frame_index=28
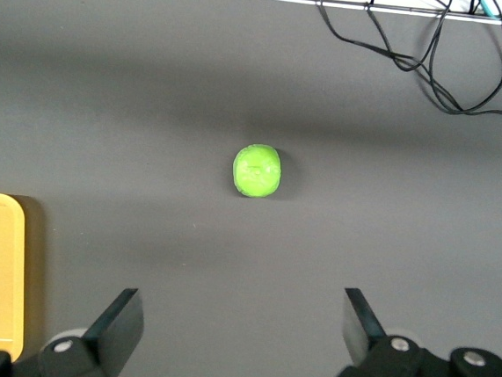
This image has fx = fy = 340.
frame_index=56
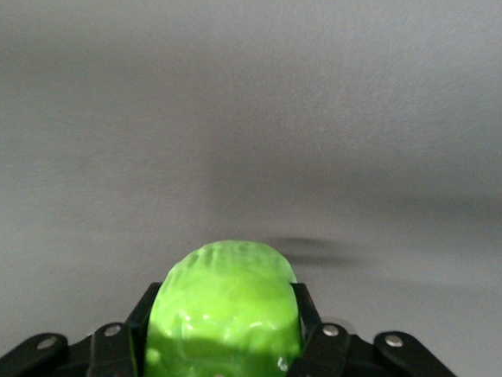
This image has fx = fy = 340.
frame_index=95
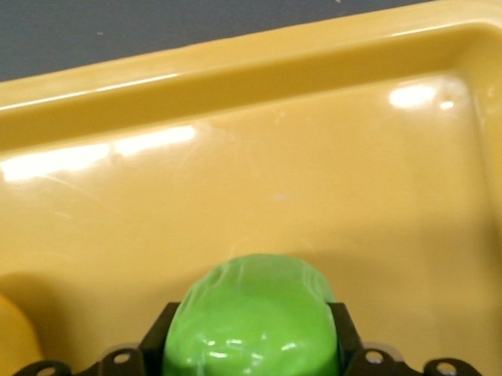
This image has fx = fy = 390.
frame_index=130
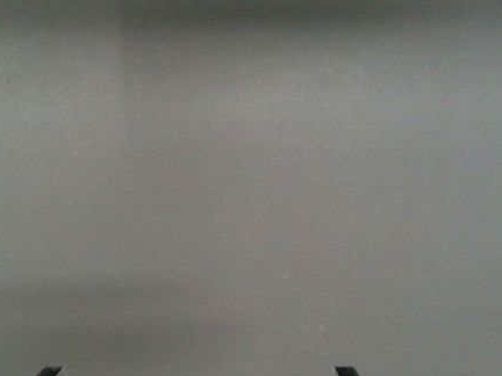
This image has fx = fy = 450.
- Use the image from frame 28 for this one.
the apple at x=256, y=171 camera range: 17.1 inches
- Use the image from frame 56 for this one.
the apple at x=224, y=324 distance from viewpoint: 4.3 inches
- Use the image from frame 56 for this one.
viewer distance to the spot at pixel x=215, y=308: 4.4 inches
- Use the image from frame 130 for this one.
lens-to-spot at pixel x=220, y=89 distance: 22.1 inches
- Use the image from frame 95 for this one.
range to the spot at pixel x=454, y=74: 7.1 inches
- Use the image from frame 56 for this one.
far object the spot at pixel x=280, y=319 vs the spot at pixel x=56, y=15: the spot at pixel x=56, y=15
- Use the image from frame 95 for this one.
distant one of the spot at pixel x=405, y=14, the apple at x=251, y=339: the spot at pixel x=405, y=14
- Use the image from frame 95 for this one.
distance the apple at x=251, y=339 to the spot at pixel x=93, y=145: 5.2 inches
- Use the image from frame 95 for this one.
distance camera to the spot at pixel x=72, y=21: 7.7 inches
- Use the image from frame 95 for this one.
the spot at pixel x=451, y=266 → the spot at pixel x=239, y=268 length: 4.5 inches
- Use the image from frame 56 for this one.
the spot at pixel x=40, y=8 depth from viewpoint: 7.9 inches
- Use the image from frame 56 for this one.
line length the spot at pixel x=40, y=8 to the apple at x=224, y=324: 8.5 inches
